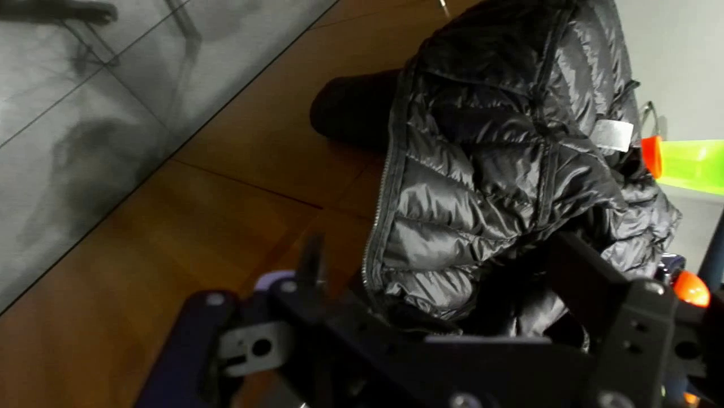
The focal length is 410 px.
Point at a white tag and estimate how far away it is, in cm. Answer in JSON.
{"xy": [612, 135], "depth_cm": 48.3}
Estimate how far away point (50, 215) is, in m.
0.936
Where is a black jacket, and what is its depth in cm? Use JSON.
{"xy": [453, 198], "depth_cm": 33.5}
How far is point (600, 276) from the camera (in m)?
0.128
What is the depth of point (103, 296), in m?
0.663
